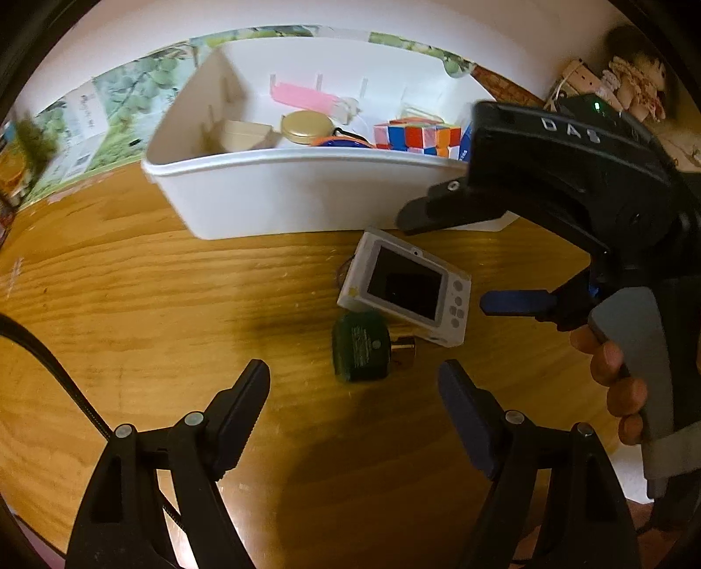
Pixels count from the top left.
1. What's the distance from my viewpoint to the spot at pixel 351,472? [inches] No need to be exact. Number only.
6
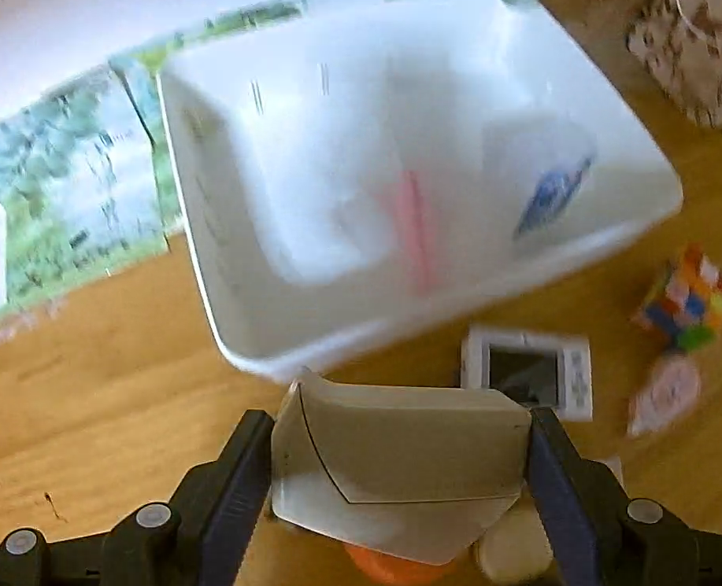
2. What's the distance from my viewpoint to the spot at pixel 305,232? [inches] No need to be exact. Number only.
14
